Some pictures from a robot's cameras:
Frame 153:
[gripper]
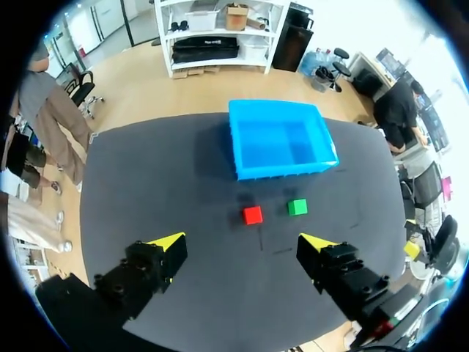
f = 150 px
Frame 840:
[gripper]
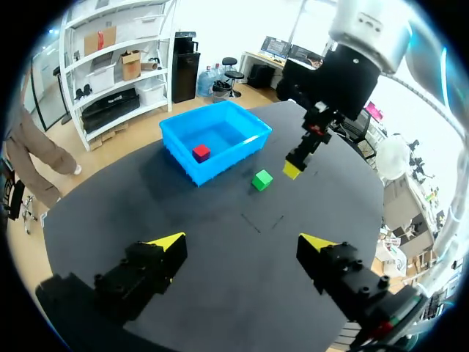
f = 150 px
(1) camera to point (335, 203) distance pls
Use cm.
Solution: 37.6
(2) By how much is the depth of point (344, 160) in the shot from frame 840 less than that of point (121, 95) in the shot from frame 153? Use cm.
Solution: 69.3
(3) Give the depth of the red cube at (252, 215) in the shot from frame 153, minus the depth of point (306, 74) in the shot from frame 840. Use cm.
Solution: 14.9
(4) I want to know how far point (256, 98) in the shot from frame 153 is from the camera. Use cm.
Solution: 133.3
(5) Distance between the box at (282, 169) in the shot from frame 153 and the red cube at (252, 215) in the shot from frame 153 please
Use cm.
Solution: 10.1
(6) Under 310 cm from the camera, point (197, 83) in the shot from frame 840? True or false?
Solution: true
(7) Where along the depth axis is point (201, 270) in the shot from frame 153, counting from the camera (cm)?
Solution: 25.8
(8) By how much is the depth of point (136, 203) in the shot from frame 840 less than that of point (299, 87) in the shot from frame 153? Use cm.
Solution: 123.3
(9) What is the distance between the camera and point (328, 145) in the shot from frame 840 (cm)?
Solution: 56.1
